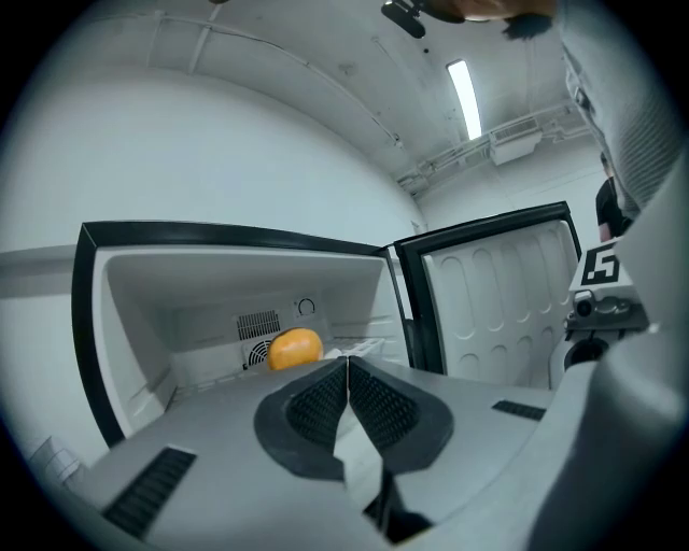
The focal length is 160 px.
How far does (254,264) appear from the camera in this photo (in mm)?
153

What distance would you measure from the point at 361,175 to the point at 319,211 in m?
1.024

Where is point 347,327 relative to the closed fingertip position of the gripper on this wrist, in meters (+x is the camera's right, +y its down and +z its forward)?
(-0.008, 0.070, 0.268)

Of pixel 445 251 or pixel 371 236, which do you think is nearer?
pixel 445 251

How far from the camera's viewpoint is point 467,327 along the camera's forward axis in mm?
243

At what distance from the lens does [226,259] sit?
0.125 meters

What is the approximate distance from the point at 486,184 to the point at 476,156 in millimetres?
582

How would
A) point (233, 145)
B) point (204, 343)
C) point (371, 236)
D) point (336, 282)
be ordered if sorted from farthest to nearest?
point (371, 236)
point (233, 145)
point (336, 282)
point (204, 343)

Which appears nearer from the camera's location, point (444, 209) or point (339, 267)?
point (339, 267)

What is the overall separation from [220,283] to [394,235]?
1.877 metres

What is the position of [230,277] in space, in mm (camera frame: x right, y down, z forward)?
(-135, 1, 166)

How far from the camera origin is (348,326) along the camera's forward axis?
1.234ft

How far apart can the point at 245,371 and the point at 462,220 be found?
3668 millimetres

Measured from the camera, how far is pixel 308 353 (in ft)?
0.585

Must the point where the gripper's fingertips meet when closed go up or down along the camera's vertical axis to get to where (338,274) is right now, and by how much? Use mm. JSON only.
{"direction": "up", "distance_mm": 56}

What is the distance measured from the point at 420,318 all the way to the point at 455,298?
0.073 meters

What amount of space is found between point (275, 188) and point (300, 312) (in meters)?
0.841

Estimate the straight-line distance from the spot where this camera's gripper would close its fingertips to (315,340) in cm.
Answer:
10.5

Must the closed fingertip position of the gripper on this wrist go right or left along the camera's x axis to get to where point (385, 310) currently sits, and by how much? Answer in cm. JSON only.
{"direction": "right", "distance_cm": 6.9}

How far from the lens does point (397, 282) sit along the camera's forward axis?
311mm

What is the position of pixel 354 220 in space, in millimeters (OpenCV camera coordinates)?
(67, -485, 1356)

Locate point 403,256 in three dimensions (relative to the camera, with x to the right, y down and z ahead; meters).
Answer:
(0.103, -0.036, 0.287)

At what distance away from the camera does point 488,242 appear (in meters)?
0.237

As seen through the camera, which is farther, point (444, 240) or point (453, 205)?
point (453, 205)

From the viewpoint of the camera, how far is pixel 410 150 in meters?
2.152

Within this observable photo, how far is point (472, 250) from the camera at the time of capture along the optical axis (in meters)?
0.248

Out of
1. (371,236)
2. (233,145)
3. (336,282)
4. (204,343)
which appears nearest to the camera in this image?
(204,343)
